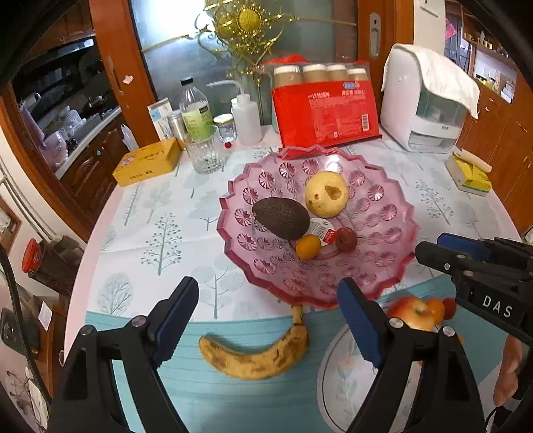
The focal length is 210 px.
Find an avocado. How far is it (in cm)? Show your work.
Pixel: (283, 217)
Opposite edges: (262, 199), (305, 233)
Apparent size = sqrt((305 - 262)^2 + (233 - 199)^2) = 55 px
Physical size ≈ 7.6 cm
Depth = focal length * physical size / apparent size = 210 * 7.6 / 55 = 29.0 cm
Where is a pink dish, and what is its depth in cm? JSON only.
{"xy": [378, 212], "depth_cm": 28.4}
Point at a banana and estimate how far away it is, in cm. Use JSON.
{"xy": [287, 350], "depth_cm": 19.1}
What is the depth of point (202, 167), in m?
0.417
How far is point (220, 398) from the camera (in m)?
0.180
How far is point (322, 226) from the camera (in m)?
0.313
